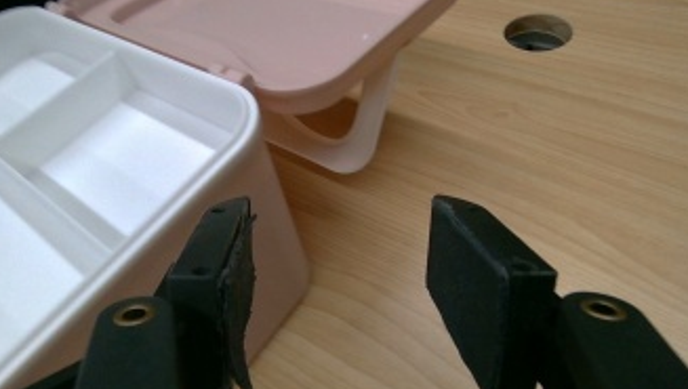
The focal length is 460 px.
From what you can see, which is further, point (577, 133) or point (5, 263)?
point (577, 133)

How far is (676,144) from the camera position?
29.4 centimetres

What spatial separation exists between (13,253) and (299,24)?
19.4 centimetres

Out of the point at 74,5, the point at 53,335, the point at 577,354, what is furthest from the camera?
the point at 74,5

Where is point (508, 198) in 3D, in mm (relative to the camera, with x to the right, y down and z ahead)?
(99, 3, 288)

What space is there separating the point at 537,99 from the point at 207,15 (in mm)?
234

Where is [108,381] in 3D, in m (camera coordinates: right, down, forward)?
(-0.029, 0.023, 0.053)

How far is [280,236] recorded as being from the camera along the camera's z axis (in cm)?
21.8

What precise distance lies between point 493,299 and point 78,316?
116mm

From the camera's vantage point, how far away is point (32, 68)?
26.0 cm

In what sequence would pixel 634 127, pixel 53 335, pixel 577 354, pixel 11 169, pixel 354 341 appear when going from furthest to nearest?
pixel 634 127
pixel 354 341
pixel 11 169
pixel 53 335
pixel 577 354

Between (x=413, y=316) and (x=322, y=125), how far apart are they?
0.532 feet

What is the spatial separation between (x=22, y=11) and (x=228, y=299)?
0.280 metres

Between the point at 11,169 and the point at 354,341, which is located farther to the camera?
the point at 354,341

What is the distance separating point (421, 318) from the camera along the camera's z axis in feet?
0.820

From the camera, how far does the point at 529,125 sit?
1.051ft

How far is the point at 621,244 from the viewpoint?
26.0 centimetres

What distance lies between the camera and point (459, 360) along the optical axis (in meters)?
0.234

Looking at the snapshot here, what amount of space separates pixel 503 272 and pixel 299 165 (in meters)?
0.264

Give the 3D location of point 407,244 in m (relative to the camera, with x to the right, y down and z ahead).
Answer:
(0.037, 0.030, 0.278)

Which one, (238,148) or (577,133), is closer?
(238,148)

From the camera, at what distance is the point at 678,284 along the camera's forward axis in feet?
0.800

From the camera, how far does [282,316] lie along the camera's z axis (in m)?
0.251
